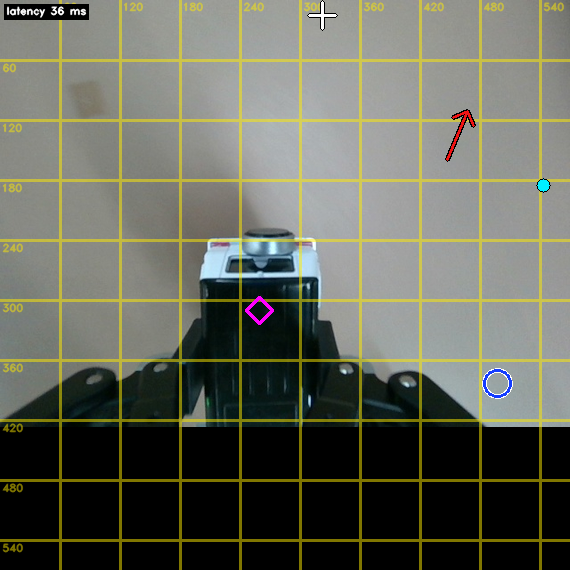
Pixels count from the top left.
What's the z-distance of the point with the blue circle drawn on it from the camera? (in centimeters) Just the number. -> 37.1
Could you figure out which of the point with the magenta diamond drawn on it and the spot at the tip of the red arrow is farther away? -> spot at the tip of the red arrow
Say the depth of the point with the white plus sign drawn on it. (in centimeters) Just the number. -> 30.5
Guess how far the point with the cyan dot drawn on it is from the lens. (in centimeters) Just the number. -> 34.5
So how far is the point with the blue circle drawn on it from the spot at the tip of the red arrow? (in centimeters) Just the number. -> 29.2
